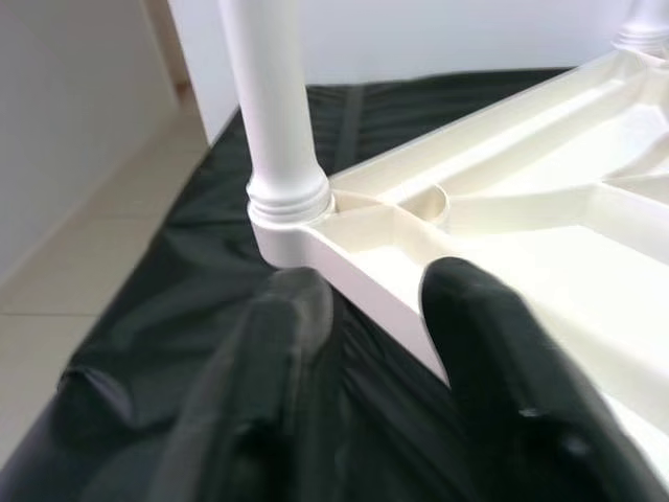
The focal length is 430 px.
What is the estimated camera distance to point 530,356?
2.44 inches

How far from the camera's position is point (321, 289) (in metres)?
0.094

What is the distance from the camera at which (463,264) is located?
3.63 inches

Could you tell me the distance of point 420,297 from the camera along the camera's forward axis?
0.330 ft

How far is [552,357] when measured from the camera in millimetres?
63

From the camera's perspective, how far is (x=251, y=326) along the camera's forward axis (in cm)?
6.9

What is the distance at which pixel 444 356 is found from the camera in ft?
0.264

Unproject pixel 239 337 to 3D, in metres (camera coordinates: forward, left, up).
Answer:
(0.068, 0.016, -0.014)

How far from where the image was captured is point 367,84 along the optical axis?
619mm

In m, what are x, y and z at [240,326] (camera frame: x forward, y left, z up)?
(0.074, 0.017, -0.013)

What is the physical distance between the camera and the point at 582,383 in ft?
0.200
